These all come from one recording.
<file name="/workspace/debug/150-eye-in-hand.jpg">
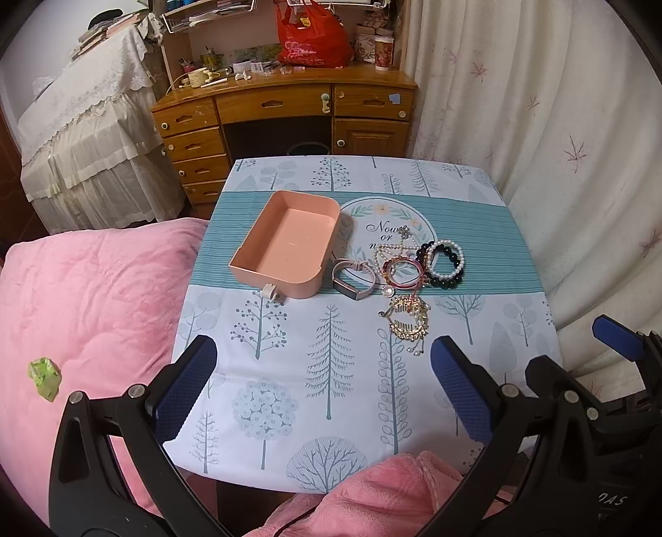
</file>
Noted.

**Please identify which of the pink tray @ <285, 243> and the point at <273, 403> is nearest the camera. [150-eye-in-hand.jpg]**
the point at <273, 403>

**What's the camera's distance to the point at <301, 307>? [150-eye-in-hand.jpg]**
approx. 14.5 inches

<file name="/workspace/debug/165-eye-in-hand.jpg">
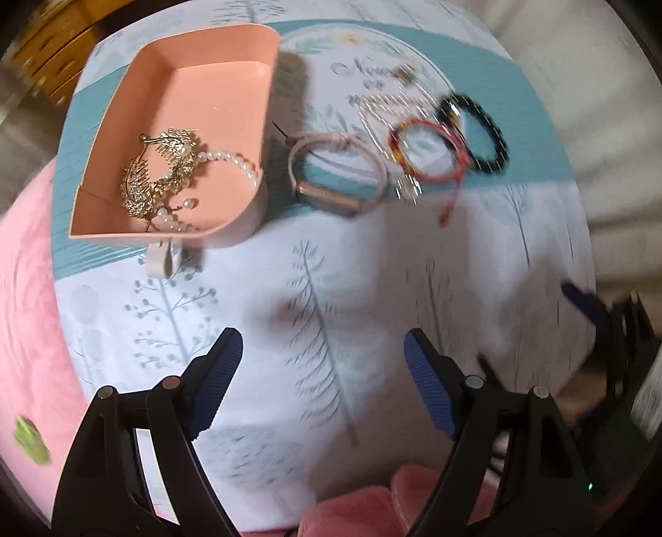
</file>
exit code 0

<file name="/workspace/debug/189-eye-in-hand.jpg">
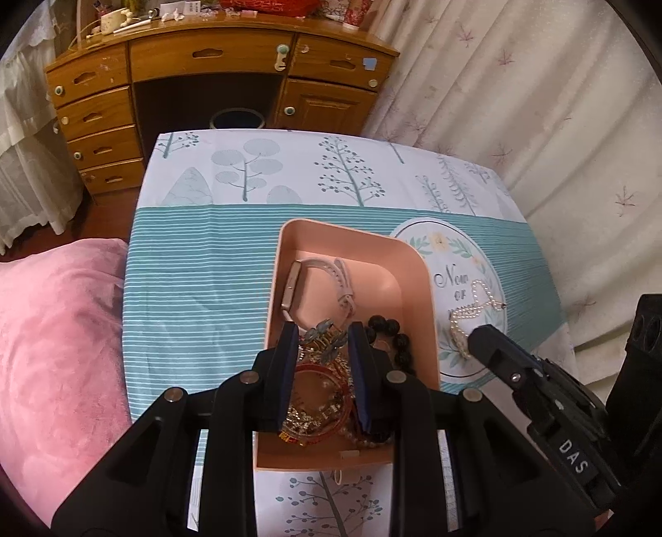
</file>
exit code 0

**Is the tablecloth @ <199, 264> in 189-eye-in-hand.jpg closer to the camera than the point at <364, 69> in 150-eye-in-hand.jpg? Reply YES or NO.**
YES

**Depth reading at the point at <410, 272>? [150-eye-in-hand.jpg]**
approx. 15.7 inches

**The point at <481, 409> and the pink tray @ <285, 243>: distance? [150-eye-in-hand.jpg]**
approx. 15.7 inches

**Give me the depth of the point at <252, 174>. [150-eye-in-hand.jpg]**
approx. 21.6 inches

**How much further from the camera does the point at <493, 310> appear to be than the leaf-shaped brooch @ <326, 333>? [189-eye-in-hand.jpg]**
approx. 3.2 inches

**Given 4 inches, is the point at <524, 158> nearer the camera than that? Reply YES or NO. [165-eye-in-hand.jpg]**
NO

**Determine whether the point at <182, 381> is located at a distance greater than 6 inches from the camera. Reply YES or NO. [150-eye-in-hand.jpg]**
NO

